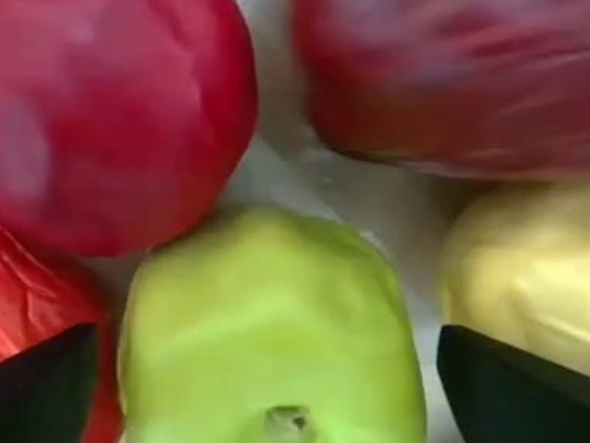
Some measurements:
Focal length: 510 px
Query: If you edit the photo so the green apple seen at (273, 395) and the dark red apple seen at (88, 88) trade places, would the green apple seen at (273, 395) then be on the left or right of the dark red apple seen at (88, 88)?
Result: left
Query: If the green apple seen at (273, 395) and the dark red apple seen at (88, 88) swapped places, which one would move rightward in the picture, the dark red apple seen at (88, 88) or the green apple seen at (273, 395)?
Result: the dark red apple
Query: If the gripper ignored the item closer to the image's bottom edge, which of the green apple seen at (273, 395) or the dark red apple seen at (88, 88) would it pick?
Result: the dark red apple
